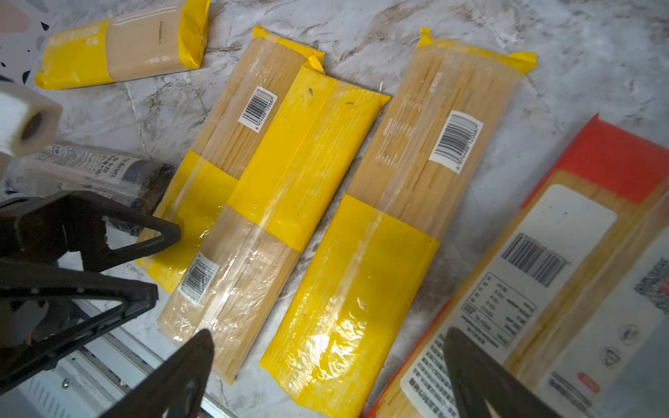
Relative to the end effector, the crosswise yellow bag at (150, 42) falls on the left.
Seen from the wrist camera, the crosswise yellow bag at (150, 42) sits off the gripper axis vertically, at 12.7 centimetres up.
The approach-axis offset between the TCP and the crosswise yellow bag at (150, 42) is 28.3 centimetres.
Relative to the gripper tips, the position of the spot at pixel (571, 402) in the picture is lower.
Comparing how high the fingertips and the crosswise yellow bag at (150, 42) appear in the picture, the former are lower.
